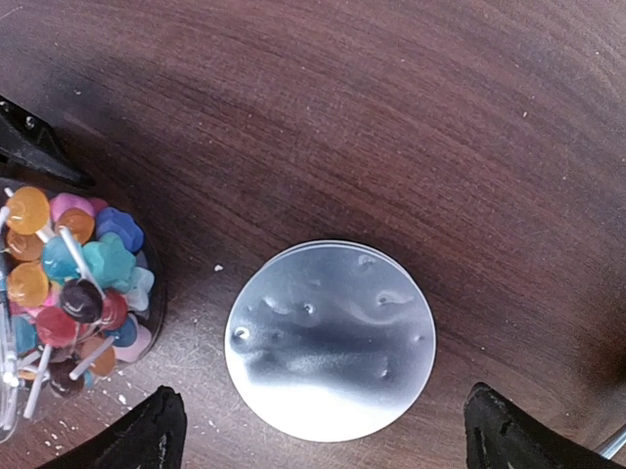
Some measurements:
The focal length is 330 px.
**Question:** How far ahead of the fingertips is the round silver lid near (329, 347), measured along the gripper's pointing direction? Give it in mm.
**Answer:** 31 millimeters

